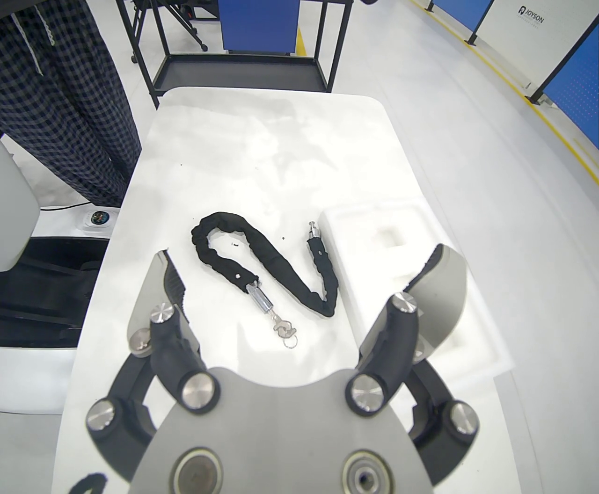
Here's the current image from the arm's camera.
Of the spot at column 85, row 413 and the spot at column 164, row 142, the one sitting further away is the spot at column 164, row 142.
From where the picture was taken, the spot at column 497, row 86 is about 214 centimeters away.
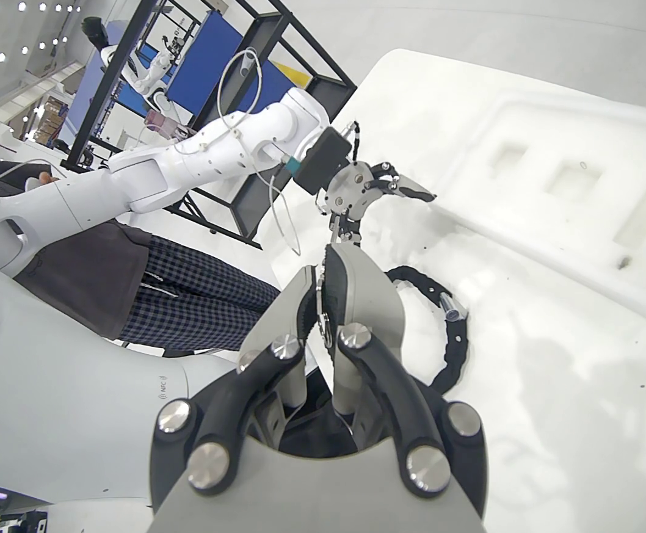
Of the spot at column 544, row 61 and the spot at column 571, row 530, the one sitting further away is the spot at column 544, row 61.
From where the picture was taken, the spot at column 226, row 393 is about 7 centimeters away.
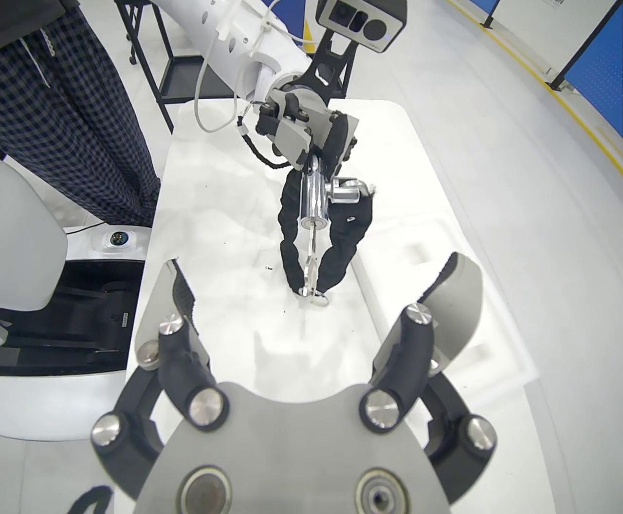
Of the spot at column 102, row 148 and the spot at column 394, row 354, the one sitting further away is the spot at column 102, row 148.
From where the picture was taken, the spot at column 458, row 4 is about 283 centimeters away.
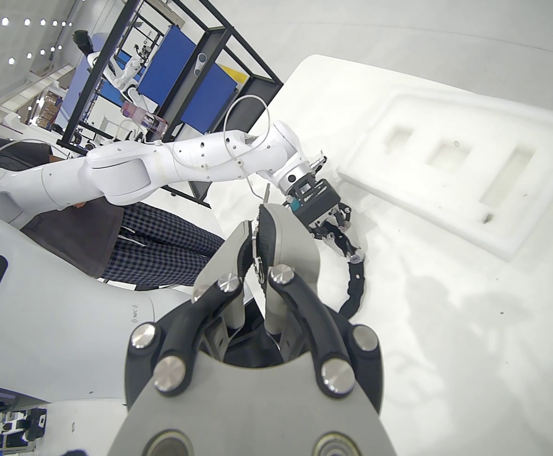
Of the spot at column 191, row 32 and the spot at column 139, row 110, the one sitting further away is the spot at column 191, row 32.
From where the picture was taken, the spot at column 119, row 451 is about 4 centimeters away.
